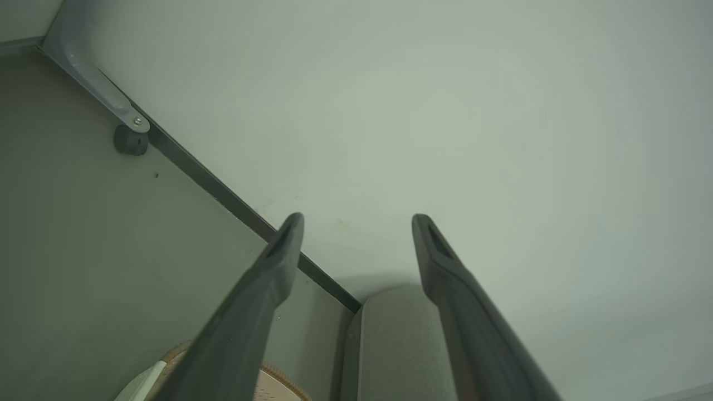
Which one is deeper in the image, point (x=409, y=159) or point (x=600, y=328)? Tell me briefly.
I think point (x=600, y=328).

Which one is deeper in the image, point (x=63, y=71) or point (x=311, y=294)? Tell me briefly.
I think point (x=311, y=294).

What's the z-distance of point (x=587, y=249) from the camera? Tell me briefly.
Roughly 0.705 m from the viewpoint.

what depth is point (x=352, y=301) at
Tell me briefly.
Looks like 0.891 m.

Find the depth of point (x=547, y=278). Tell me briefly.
Around 0.776 m.

